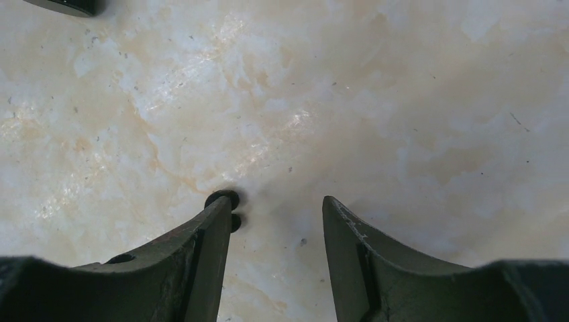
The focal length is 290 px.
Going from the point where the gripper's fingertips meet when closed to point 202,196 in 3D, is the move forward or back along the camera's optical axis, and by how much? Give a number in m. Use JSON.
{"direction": "forward", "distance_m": 0.038}

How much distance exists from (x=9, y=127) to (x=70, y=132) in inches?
2.32

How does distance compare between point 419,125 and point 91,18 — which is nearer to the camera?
point 419,125

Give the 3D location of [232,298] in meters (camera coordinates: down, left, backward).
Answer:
(0.089, 0.034, -0.189)

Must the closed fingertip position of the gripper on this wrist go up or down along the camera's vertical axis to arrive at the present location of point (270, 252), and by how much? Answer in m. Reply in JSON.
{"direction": "down", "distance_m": 0.035}

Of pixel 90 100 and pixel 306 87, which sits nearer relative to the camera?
pixel 306 87

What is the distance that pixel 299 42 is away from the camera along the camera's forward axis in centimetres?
16.3

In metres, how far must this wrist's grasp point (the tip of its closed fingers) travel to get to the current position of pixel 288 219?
0.029

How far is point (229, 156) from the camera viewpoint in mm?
180

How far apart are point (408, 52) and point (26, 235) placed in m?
0.302

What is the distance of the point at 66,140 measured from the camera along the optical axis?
0.208m

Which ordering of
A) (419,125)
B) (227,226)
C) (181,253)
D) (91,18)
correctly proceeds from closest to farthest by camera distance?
(181,253), (227,226), (419,125), (91,18)

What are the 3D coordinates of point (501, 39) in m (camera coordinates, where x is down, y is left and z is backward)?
(-0.061, -0.106, -0.141)

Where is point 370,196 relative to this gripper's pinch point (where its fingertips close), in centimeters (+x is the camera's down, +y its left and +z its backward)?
(-0.2, -5.2, -1.3)

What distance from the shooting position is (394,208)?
16.0 centimetres

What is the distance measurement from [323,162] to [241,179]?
0.170 ft

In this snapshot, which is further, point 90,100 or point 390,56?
point 90,100

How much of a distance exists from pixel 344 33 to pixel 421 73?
46 mm

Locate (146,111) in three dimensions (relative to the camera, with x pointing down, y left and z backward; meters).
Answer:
(-0.034, 0.091, -0.190)

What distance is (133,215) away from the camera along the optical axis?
201 mm

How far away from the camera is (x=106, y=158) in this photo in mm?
201

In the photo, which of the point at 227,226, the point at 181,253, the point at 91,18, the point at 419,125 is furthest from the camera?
the point at 91,18

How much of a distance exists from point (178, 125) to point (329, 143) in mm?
97

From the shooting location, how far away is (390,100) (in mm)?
155

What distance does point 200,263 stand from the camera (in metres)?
0.091

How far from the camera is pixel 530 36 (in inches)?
5.42

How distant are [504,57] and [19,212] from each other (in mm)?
340
